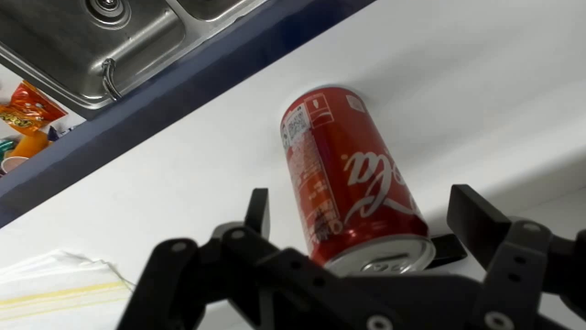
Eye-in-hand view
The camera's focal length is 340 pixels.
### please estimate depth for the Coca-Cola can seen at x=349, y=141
Roughly 166 millimeters

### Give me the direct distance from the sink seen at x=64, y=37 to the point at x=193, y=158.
Roughly 875 millimeters

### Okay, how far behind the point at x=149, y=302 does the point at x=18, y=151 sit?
Roughly 775 millimeters

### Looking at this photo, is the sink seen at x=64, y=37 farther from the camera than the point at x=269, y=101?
Yes

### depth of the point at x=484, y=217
Roughly 131 millimeters

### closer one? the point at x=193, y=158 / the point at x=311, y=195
The point at x=311, y=195

